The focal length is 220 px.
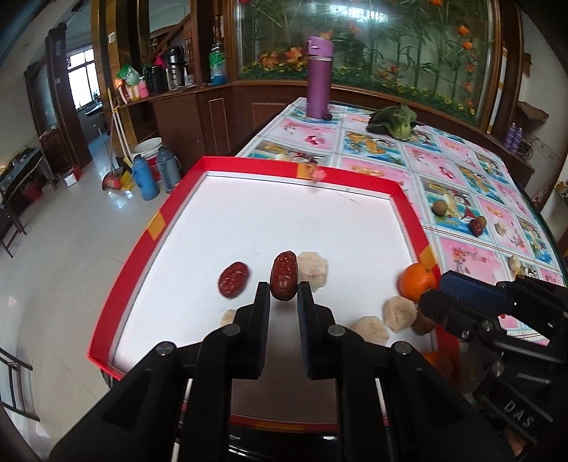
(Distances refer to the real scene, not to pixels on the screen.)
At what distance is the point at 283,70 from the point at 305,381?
148.3cm

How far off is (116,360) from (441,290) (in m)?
0.245

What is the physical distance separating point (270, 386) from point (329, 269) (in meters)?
0.108

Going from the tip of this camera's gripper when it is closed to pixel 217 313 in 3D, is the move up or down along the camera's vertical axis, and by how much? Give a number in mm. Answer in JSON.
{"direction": "down", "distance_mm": 25}

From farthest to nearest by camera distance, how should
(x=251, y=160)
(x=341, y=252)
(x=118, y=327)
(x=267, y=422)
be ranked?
(x=251, y=160) > (x=341, y=252) > (x=118, y=327) > (x=267, y=422)

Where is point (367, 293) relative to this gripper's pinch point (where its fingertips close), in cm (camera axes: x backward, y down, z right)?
(-3.9, 1.5, 7.3)

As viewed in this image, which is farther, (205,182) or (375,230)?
(205,182)

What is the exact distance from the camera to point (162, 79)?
3.621ft

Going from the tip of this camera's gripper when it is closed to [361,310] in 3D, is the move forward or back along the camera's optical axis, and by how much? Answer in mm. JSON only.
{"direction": "forward", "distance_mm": 28}

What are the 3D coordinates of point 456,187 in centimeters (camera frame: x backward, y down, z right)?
(-31.1, -8.9, 33.3)

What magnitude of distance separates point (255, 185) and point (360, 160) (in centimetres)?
20.0

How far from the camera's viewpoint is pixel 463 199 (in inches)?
11.26

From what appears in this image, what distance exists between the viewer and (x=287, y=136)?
0.399m

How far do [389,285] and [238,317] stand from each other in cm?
14.4

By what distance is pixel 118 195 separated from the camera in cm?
154.0

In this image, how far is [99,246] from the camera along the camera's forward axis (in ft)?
3.735

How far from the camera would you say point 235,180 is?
0.892 feet

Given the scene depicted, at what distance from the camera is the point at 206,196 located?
246 millimetres

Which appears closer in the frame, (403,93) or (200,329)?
(200,329)

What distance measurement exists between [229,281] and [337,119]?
0.524m

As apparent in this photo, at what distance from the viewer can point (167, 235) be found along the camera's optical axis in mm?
200

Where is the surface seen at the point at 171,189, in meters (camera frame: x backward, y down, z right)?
(-1.478, -0.340, -0.828)

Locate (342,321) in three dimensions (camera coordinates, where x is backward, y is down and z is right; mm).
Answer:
(-152, 66, 46)

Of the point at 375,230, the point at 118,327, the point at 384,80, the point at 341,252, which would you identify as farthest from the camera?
the point at 384,80

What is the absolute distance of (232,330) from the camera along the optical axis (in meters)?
0.077

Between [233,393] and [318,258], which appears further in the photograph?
[318,258]

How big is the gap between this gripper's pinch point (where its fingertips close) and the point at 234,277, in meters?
0.043
